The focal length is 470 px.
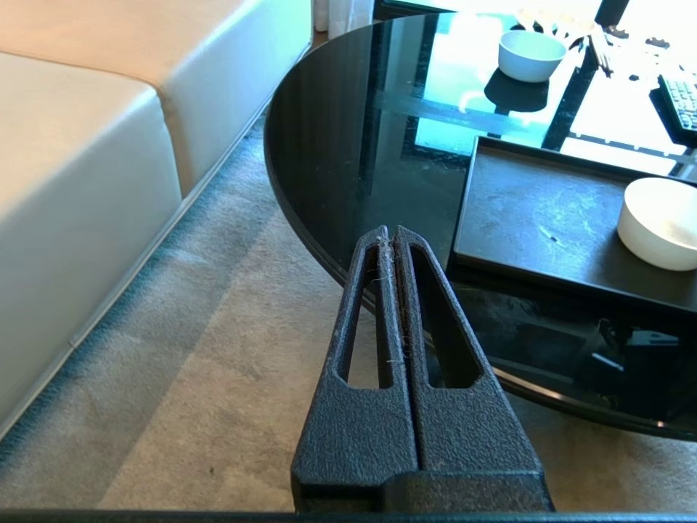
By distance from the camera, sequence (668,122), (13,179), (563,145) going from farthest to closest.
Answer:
1. (668,122)
2. (563,145)
3. (13,179)

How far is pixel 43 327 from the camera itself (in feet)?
2.193

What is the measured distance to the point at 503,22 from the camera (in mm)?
1028

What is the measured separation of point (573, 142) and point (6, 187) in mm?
774

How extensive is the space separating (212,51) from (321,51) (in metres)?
0.269

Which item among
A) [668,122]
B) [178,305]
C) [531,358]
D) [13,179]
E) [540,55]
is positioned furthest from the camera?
[178,305]

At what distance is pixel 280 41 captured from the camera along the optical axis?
1.316 m

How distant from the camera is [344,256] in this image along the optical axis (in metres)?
0.503

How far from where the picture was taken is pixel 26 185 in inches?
23.13

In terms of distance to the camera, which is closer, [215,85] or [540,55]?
[540,55]

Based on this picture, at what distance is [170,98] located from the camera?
2.811 ft

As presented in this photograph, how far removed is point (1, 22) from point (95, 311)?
2.021 feet

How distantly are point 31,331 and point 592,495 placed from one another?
2.969 feet

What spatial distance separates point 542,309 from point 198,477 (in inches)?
23.49

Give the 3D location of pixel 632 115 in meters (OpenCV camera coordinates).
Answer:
(0.471, -0.243, 0.780)

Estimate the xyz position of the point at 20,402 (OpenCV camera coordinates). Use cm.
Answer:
(-46.5, 19.9, 66.2)

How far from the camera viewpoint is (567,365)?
1.421 ft

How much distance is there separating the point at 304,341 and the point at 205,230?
41.4 cm

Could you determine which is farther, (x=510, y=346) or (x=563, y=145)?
(x=563, y=145)

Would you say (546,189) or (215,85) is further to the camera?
(215,85)

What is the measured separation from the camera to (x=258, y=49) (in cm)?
118.2

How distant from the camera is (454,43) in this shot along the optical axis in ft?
3.020

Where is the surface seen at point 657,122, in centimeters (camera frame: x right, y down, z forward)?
(50.6, -22.8, 76.9)
